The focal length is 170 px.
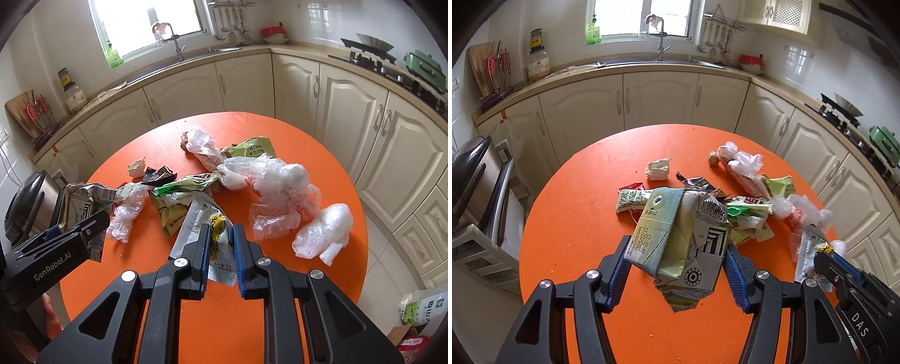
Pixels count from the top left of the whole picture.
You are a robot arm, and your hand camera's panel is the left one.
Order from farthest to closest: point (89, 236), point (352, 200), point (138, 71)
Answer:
1. point (138, 71)
2. point (352, 200)
3. point (89, 236)

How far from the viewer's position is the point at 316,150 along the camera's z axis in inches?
10.28

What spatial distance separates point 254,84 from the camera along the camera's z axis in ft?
3.219

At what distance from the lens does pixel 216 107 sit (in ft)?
3.295

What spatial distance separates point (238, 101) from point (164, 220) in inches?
40.24

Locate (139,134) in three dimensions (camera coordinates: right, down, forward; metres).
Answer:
(-0.482, -0.293, 0.916)

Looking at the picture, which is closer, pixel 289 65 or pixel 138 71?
pixel 289 65

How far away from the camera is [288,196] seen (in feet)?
0.556

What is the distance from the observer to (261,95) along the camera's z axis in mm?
1056

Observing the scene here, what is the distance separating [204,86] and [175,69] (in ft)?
0.641

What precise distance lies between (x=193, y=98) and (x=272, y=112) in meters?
0.629

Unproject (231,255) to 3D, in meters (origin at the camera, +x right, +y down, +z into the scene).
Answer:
(0.007, 0.047, 0.107)

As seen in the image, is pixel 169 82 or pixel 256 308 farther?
pixel 169 82

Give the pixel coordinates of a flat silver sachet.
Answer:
[202, 221]

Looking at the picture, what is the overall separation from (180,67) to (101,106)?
1.567ft

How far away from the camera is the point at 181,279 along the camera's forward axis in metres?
0.069

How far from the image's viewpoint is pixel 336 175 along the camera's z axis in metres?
0.219

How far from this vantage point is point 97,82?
0.918 metres
